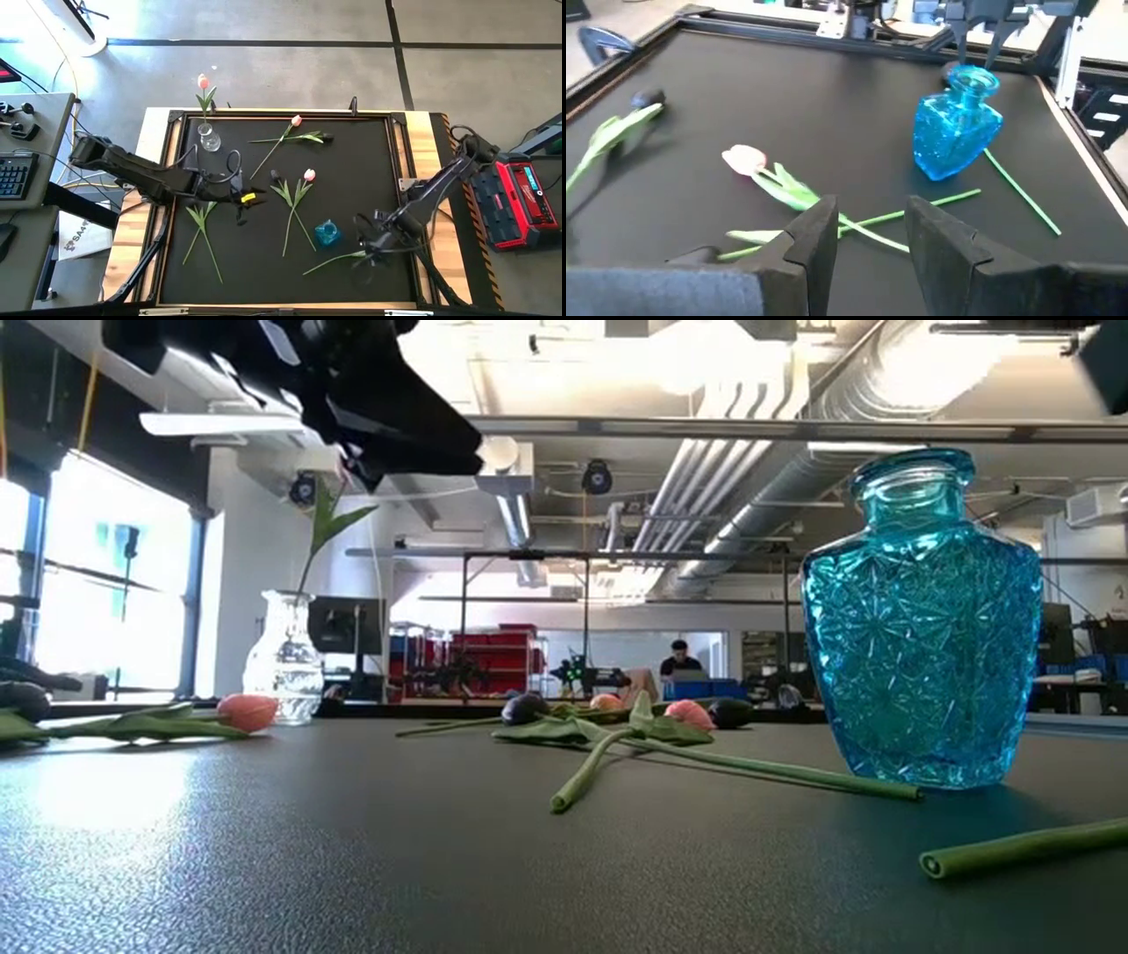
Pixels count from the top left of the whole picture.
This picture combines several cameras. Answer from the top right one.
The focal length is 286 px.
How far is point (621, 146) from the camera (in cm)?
34.7
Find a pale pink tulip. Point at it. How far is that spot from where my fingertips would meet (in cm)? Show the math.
Where the fingertips would meet: at (875, 210), depth ≈ 11.0 cm
Pale pink tulip: at (745, 159), depth ≈ 31.7 cm
Forward = object depth − fingertip depth = 31.7 − 11.0 = 20.7 cm
Right of the fingertips ≈ -12.5 cm
Down from the fingertips ≈ -1.9 cm
Total distance = √(forward² + right² + down²) = √(20.7² + (-12.5)² + (-1.9)²) = 24.3 cm
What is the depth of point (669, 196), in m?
0.302
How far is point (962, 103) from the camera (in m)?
0.280
